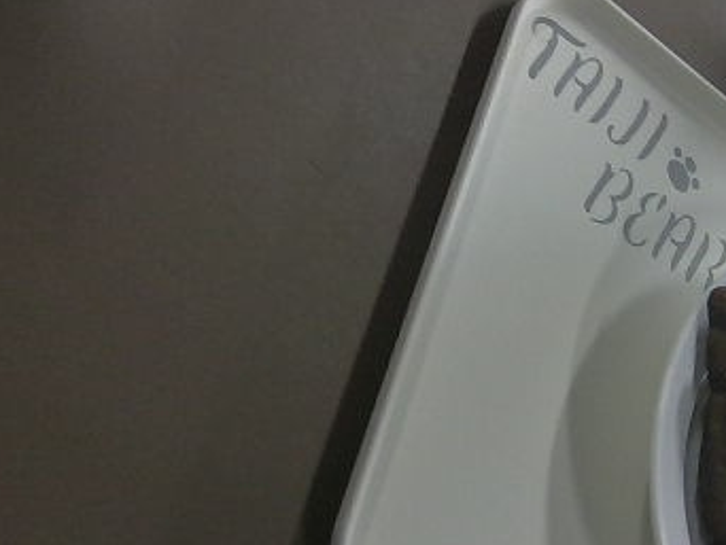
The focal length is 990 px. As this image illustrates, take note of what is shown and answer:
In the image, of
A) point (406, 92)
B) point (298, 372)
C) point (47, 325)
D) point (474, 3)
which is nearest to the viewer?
point (47, 325)

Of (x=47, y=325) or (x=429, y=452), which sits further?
(x=429, y=452)

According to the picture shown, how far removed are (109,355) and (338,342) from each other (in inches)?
2.86

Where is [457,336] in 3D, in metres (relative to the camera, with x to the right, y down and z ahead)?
(0.033, 0.022, 0.342)

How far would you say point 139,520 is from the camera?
0.280 meters

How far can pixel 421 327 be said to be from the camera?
1.091 ft

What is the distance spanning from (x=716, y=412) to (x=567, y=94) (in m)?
0.136

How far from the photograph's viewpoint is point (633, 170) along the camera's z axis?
0.400m

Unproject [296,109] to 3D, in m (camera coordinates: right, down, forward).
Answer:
(-0.022, -0.054, 0.324)

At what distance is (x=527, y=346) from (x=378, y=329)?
62mm

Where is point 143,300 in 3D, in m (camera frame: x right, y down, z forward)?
(-0.062, 0.008, 0.289)

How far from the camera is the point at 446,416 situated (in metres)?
0.335

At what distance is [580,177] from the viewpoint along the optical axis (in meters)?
0.384

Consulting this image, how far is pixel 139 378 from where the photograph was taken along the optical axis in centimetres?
28.5

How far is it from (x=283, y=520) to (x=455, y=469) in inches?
2.52

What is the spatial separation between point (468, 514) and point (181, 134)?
0.509 feet

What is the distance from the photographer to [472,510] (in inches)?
13.16

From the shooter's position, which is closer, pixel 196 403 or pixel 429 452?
pixel 196 403

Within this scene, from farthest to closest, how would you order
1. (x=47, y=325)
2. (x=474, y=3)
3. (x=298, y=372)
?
(x=474, y=3) > (x=298, y=372) > (x=47, y=325)

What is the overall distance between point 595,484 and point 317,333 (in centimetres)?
12.6

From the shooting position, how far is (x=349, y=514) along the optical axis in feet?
0.986

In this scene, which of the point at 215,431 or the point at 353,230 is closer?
the point at 215,431

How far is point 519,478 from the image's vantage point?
346mm
